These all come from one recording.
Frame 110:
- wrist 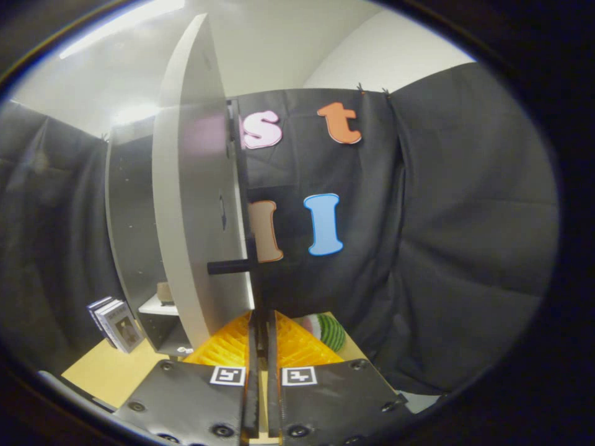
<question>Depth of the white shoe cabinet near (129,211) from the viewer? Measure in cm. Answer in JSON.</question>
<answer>{"value_cm": 45.0}</answer>
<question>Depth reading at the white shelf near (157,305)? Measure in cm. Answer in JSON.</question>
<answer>{"value_cm": 43.2}</answer>
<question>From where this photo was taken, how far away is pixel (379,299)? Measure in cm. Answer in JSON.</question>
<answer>{"value_cm": 101.8}</answer>
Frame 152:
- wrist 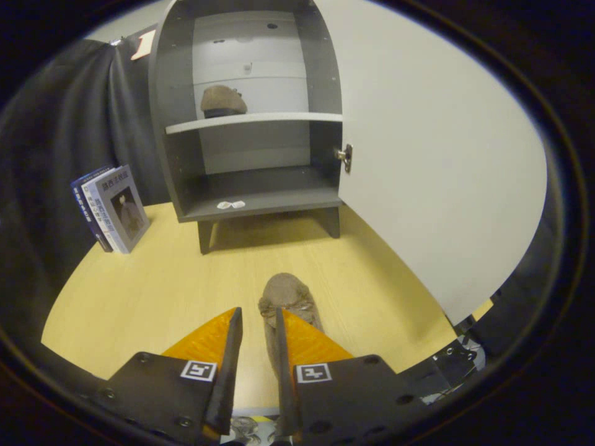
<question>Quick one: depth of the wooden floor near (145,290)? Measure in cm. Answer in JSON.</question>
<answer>{"value_cm": 33.5}</answer>
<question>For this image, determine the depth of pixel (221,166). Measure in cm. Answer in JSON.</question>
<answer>{"value_cm": 61.1}</answer>
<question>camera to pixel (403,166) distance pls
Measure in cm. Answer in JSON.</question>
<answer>{"value_cm": 23.8}</answer>
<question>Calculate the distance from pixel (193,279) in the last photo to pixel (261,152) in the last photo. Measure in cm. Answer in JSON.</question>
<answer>{"value_cm": 48.5}</answer>
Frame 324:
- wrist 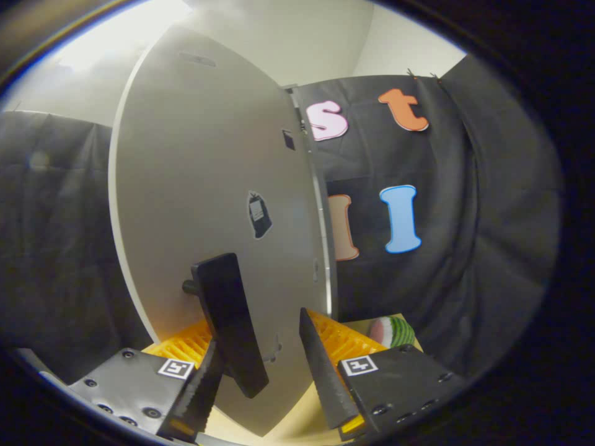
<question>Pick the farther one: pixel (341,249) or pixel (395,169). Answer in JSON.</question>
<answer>{"value": "pixel (341,249)"}</answer>
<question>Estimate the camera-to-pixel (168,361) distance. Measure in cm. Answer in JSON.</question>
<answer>{"value_cm": 5.4}</answer>
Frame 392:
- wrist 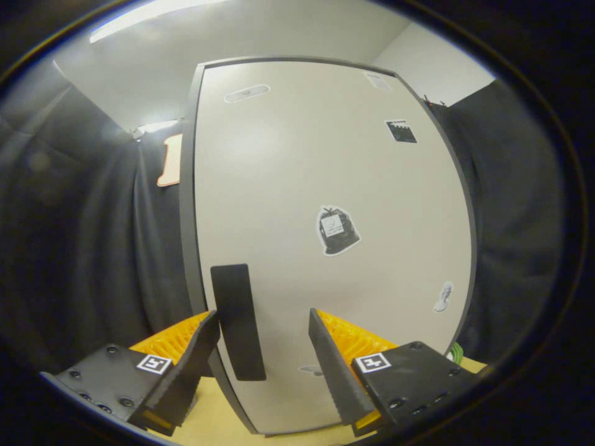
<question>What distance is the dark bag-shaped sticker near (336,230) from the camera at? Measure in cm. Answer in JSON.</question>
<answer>{"value_cm": 18.6}</answer>
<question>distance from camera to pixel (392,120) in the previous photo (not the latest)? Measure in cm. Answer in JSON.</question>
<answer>{"value_cm": 72.1}</answer>
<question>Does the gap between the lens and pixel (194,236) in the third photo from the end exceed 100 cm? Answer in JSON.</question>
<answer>{"value": false}</answer>
